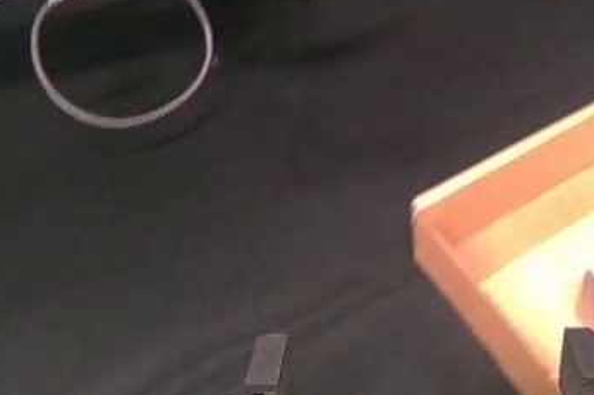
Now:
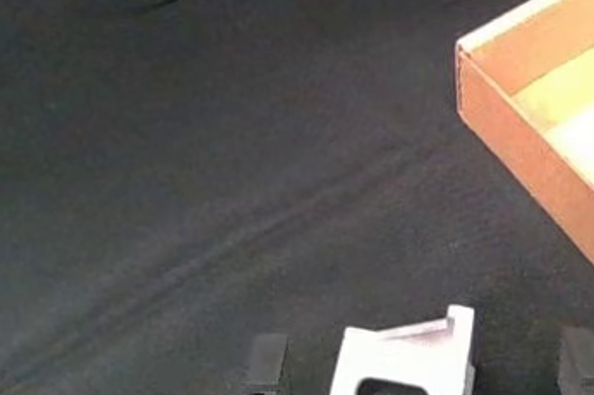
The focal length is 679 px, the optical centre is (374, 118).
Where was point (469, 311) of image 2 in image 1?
out of view
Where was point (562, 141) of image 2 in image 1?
[496, 290]
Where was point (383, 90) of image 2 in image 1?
[351, 231]
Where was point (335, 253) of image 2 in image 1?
[302, 380]
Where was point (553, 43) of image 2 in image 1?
[496, 199]
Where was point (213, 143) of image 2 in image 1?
[201, 274]
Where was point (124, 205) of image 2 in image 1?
[119, 329]
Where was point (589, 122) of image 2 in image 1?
[525, 268]
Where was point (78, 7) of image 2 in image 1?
[87, 142]
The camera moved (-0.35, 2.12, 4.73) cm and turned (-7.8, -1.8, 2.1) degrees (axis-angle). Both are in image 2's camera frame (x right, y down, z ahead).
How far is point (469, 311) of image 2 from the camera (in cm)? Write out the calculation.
Same point in image 1: out of view, so can't triangulate
Depth ≈ 17.4 cm
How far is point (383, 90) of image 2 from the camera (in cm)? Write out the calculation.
Same point in image 1: (351, 231)
Lens distortion: small
With the camera's turn undone = (351, 231) rotated by (7.8, 1.8, -2.1) degrees = (375, 138)
Parallax in y = 138 - 90 = 48 px
Pixels from centre = 138 - 118 = 20 px
Depth = (focal length * move down - pixels from centre * move ahead) / parallax = (679 * 2.12 - 20 * 4.73) / 48 = (1439.48 - 94.6) / 48 = 1344.88 / 48 = 28.0 cm
